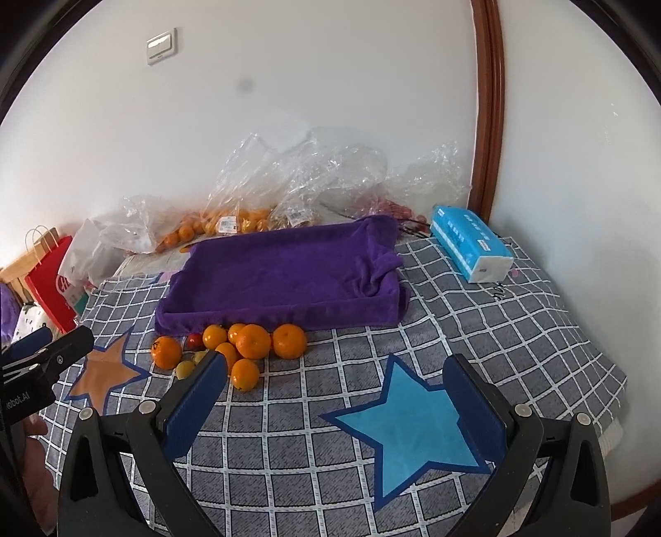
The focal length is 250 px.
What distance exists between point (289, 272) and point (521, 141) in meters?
0.591

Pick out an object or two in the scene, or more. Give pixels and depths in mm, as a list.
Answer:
- blue tissue pack [470, 244]: 349 mm
- larger orange [167, 352]: 256 mm
- small red tomato [193, 339]: 284 mm
- purple cloth-lined tray [288, 264]: 421 mm

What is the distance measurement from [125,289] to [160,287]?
0.331ft

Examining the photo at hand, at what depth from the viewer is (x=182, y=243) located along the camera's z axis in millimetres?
520

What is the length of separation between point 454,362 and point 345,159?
14.02 inches

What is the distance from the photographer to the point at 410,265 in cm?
40.8

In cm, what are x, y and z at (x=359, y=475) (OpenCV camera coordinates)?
(2.1, 17.2, 17.8)

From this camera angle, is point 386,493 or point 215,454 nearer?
point 386,493

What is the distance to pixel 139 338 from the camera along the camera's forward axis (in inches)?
11.70

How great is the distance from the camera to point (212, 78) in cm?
38.4

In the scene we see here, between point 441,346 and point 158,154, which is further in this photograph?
point 158,154

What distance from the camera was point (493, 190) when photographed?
0.557 meters

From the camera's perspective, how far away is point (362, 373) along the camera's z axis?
266 mm

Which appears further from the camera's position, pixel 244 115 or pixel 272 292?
pixel 244 115

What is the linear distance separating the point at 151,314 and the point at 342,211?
1.329 ft

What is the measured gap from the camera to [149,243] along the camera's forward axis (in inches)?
17.69

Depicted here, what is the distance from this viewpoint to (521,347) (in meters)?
0.259

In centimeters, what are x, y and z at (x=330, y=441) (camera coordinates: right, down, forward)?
(-0.5, 14.7, 20.2)
